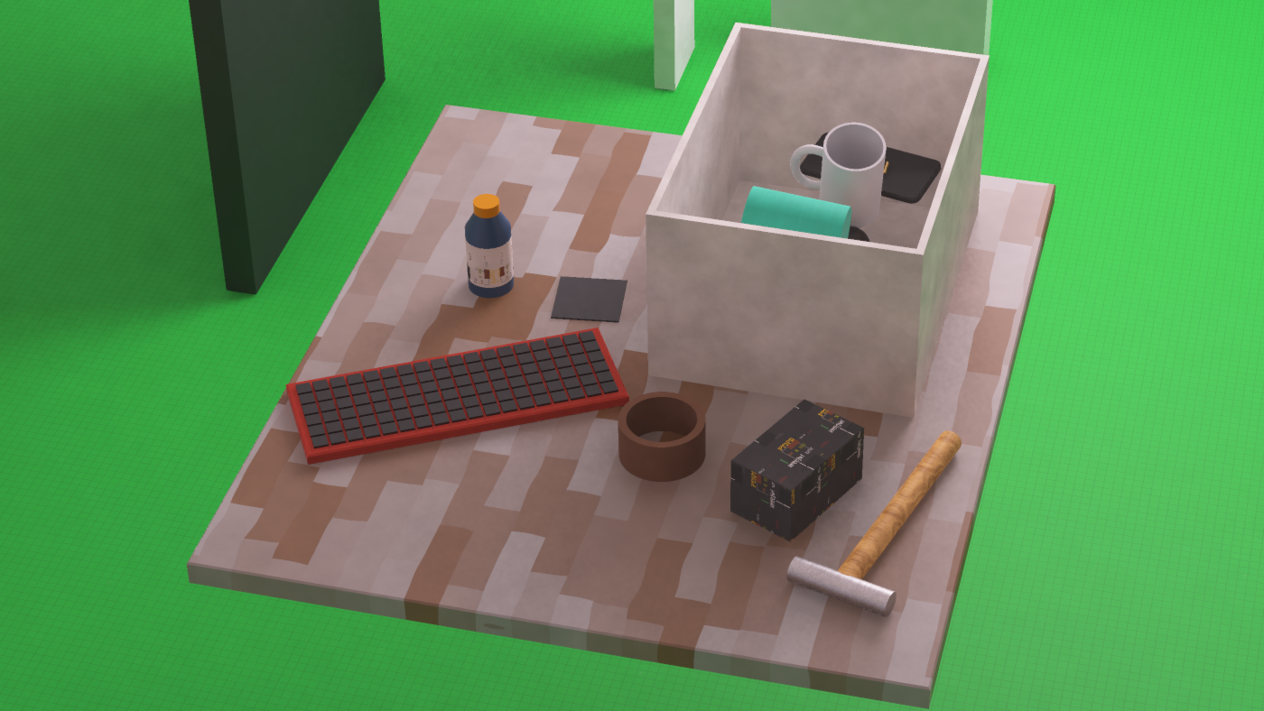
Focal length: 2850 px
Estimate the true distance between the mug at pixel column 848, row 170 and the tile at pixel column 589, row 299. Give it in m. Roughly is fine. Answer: Approx. 0.3m.
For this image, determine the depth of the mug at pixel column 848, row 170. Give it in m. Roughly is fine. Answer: Approx. 3.2m.
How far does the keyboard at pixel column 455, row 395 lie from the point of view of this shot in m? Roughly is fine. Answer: Approx. 3.1m.
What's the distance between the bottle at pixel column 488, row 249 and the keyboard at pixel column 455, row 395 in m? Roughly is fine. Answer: Approx. 0.2m.
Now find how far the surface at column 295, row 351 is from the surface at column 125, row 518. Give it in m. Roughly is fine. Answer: Approx. 0.4m.
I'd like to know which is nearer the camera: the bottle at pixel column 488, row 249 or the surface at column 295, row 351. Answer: The bottle at pixel column 488, row 249.
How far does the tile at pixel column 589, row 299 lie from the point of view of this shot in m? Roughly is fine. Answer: Approx. 3.3m.
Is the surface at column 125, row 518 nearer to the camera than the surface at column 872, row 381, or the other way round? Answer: The surface at column 872, row 381.
